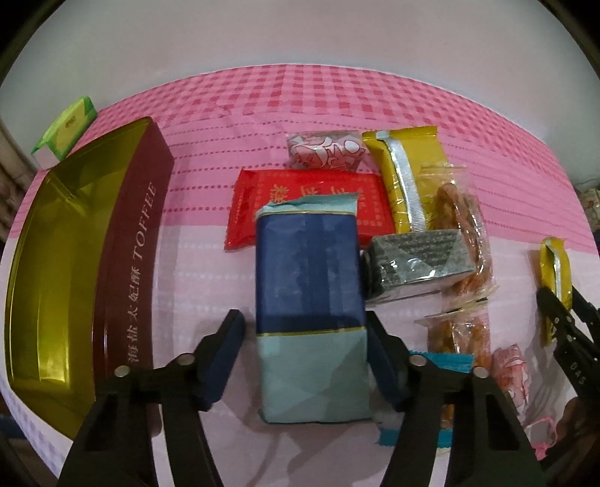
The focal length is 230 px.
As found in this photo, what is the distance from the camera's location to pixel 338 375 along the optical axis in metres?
0.091

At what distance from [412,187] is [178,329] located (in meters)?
0.173

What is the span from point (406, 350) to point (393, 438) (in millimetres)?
60

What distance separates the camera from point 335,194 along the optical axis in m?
0.122

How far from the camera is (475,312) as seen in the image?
11.7cm

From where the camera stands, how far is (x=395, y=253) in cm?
10.0

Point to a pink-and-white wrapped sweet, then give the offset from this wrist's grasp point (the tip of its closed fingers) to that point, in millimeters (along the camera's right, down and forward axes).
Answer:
(326, 149), offset (17, -100, 5)

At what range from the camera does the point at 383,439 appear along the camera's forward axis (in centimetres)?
8.9

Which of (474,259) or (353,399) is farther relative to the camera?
(474,259)

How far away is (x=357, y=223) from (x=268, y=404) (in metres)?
0.108

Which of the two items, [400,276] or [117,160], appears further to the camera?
[117,160]

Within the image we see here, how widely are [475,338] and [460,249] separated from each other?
5.2cm

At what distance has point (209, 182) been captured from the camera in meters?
0.161

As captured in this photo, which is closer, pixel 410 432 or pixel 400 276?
pixel 410 432

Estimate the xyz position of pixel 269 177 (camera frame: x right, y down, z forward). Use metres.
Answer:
(-0.021, -0.050, 0.145)

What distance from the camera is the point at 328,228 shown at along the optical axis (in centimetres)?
11.3

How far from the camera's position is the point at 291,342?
0.315ft

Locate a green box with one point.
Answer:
(67, 131)

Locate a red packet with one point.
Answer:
[300, 195]

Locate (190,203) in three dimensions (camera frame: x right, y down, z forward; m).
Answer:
(-0.080, -0.036, 0.153)

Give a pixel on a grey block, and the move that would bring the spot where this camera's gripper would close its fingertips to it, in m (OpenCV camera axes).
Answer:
[412,258], offset (0.053, -0.032, -0.031)
